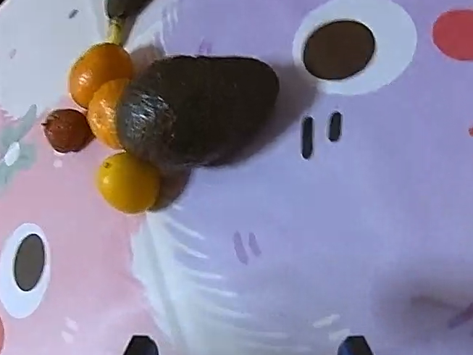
If you cropped rows off the bottom of the photo one at a time, which of the yellow fruit @ x=127, y=181 or the dark avocado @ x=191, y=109 would disappear first? The yellow fruit
To slip past the yellow fruit @ x=127, y=181 without contact, should the gripper travel along the right or left part of the frame? Right
If the robot shifts sideways to the camera's left, does it go toward or away from the yellow fruit @ x=127, y=181? Toward
